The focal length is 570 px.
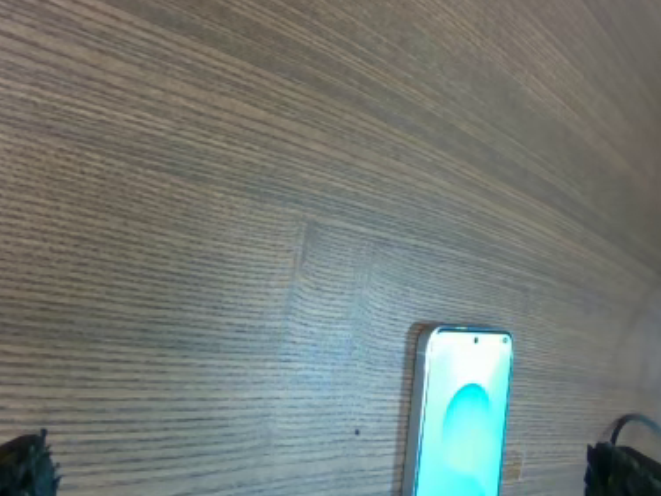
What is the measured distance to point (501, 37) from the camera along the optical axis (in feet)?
0.97

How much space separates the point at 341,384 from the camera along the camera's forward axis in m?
0.22

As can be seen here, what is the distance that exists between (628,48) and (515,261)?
8.45 inches

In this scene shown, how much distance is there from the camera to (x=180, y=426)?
0.17 m

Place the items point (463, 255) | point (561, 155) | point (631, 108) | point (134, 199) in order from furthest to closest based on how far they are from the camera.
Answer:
point (631, 108)
point (561, 155)
point (463, 255)
point (134, 199)

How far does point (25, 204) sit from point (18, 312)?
27mm

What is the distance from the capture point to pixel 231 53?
7.30 inches

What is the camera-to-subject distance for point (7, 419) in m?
0.14

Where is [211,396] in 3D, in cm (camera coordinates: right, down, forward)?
(-3.8, 4.7, 18.0)

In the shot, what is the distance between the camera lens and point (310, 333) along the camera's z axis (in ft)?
0.69

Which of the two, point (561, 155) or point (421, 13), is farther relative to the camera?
point (561, 155)

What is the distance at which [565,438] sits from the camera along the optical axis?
0.36 m

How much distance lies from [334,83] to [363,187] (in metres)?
0.04

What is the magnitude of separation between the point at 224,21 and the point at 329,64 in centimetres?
4.6

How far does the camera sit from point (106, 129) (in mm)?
158

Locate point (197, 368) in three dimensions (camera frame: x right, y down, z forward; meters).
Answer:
(-0.042, 0.038, 0.177)

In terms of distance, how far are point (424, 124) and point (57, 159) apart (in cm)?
15.7

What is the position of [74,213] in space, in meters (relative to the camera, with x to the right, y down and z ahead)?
(-0.068, -0.009, 0.152)

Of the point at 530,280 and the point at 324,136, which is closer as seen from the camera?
the point at 324,136

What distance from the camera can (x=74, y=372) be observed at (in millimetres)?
152

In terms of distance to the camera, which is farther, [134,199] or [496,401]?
[496,401]

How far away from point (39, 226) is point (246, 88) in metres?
0.08

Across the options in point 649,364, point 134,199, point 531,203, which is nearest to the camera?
point 134,199
